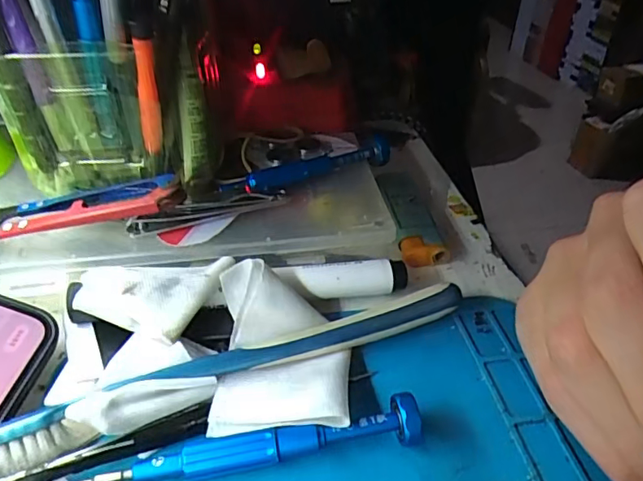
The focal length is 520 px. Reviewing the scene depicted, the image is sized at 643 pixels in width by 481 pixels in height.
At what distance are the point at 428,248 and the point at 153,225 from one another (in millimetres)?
127

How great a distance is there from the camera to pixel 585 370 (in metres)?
0.149

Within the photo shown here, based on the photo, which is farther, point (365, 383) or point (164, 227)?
point (164, 227)

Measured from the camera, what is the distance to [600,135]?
1.959 meters

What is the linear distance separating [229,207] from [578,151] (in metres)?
2.067

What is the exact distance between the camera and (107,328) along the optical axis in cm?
20.4

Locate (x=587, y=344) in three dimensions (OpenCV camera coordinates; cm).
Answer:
(7.5, 2.9, 14.8)

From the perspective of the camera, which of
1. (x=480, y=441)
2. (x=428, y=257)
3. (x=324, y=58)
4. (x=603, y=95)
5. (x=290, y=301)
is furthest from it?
(x=603, y=95)

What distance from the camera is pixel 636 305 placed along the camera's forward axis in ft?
0.444

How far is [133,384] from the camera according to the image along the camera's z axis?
17.4 centimetres

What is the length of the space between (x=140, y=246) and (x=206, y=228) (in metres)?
0.029

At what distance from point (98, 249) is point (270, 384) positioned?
0.094 m

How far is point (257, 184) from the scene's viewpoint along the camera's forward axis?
0.252 meters

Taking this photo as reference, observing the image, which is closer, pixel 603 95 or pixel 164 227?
pixel 164 227

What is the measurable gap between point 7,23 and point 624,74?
2.185 m

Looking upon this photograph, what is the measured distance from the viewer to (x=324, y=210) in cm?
24.8

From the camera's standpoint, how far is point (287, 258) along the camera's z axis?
0.751 feet

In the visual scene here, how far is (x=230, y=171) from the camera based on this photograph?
0.916 ft

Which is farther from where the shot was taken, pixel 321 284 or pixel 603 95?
pixel 603 95

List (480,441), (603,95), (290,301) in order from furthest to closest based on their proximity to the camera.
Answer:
(603,95) → (290,301) → (480,441)

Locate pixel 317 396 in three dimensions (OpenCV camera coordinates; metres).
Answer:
(-0.002, 0.053, 0.178)

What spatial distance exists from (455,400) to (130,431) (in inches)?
4.45

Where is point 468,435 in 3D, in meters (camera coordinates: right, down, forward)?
(0.051, 0.067, 0.180)
